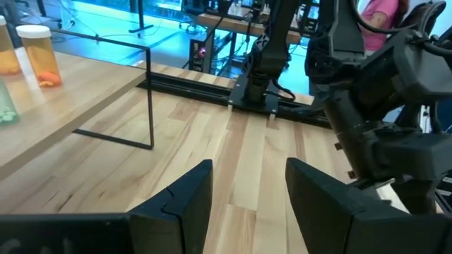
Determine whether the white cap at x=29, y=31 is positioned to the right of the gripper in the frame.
No.

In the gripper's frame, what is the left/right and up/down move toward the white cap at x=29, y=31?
Move the gripper 207mm to the left and 70mm up.

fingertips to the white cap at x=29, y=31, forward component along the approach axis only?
Around 146mm to go.

